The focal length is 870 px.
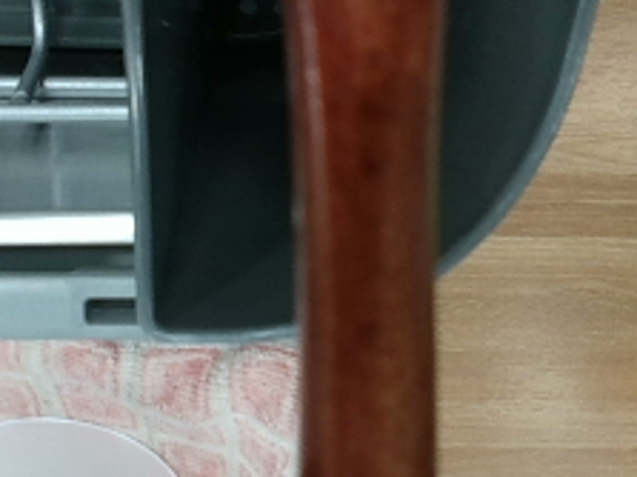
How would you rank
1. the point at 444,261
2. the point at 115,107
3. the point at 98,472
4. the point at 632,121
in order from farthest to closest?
the point at 632,121
the point at 98,472
the point at 115,107
the point at 444,261

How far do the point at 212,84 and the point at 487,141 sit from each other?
0.270 ft

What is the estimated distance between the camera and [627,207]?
0.313 metres

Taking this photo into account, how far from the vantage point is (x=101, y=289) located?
16.4cm

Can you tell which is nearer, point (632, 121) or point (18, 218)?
point (18, 218)

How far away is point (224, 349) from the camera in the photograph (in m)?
0.187

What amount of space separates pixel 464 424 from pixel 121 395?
204 millimetres

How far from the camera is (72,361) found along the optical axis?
19.0 centimetres

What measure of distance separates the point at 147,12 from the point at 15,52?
12.4 centimetres

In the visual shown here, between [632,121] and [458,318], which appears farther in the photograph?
[458,318]

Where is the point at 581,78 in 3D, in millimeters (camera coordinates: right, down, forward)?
(84, -51, 282)

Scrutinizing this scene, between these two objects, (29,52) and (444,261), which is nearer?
(444,261)

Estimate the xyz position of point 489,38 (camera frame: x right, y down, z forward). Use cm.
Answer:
(2.4, -2.8, 12.3)

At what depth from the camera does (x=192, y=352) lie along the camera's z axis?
7.34 inches

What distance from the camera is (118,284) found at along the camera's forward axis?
16.4 centimetres

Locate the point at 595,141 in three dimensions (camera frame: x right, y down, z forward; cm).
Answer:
(9.3, -3.3, 29.6)

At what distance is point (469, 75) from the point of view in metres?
0.129

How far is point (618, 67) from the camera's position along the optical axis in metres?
0.281

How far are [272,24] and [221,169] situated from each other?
6.1 cm

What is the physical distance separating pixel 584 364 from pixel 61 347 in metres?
0.233

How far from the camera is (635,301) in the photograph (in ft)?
1.111

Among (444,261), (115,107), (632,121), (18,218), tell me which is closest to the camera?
(444,261)
